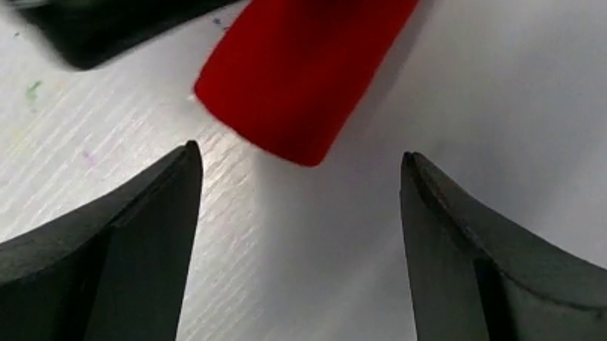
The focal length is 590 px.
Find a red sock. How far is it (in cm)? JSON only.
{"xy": [290, 71], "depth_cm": 15.6}
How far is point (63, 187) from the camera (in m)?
0.20
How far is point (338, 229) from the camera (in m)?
0.19
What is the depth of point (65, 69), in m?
0.20
